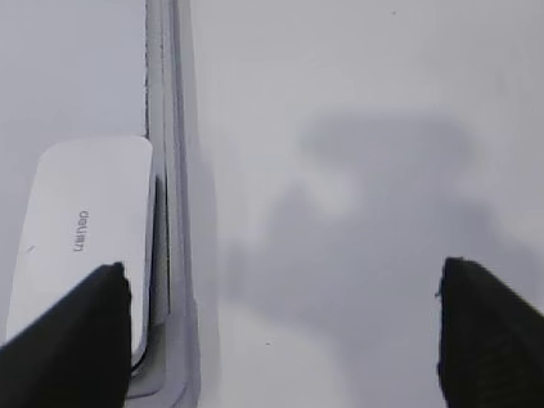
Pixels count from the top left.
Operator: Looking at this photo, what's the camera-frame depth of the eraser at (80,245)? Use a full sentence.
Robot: The eraser at (80,245) lies at roughly 0.312 m from the camera.
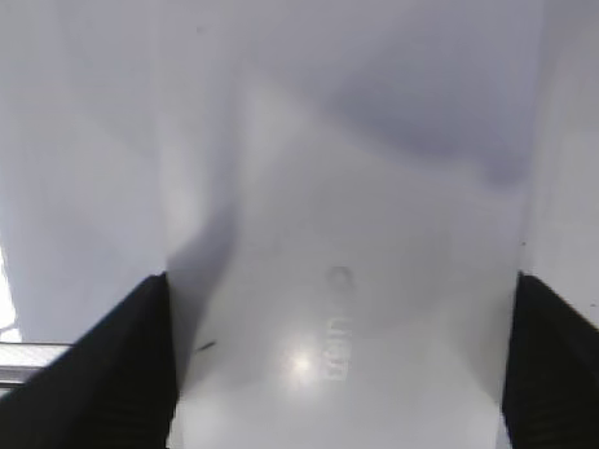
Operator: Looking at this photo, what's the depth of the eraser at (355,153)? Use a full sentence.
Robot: The eraser at (355,153) lies at roughly 0.100 m from the camera.
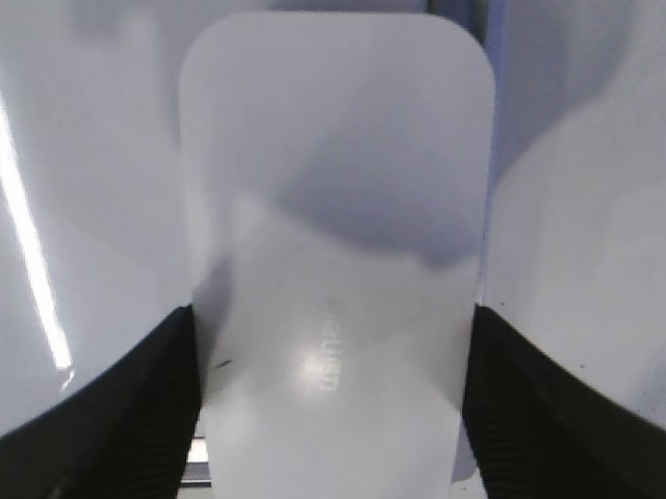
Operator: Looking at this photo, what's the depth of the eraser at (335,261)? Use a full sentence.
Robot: The eraser at (335,261) lies at roughly 0.104 m from the camera.
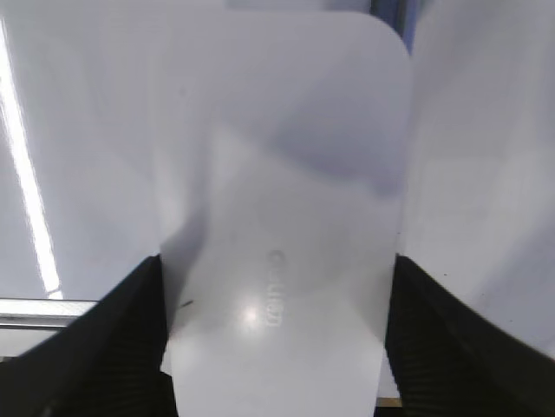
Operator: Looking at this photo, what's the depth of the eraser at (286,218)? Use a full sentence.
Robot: The eraser at (286,218) lies at roughly 0.104 m from the camera.
